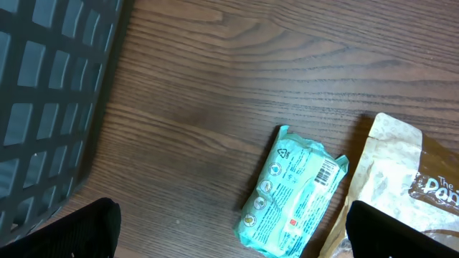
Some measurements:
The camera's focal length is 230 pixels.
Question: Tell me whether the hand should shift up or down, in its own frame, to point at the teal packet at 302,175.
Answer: Down

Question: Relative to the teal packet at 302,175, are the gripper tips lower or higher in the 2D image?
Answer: Lower

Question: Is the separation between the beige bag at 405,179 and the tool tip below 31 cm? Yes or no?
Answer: Yes

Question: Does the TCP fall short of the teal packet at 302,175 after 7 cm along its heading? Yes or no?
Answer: Yes

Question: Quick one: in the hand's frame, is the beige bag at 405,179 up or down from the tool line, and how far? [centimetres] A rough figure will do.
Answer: 5 cm down

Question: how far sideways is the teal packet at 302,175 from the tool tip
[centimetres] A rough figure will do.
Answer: 7 cm to the right

